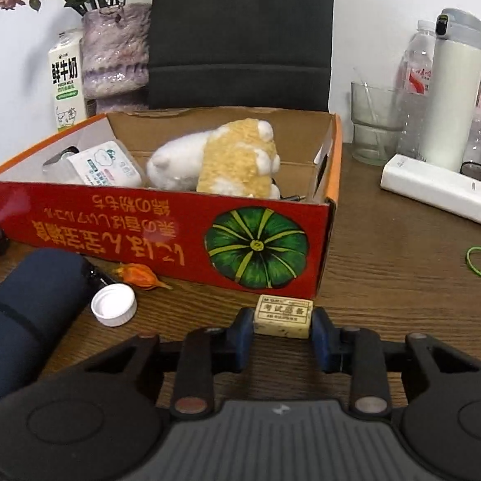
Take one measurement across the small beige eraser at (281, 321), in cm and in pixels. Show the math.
True size ≈ 1.9 cm
Edge pixels: (280, 337), (285, 297)
Size in pixels = √((285 − 280)² + (337 − 297)²) = 40 px
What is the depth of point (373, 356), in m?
0.078
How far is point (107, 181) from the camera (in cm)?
24.3
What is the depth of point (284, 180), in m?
0.336
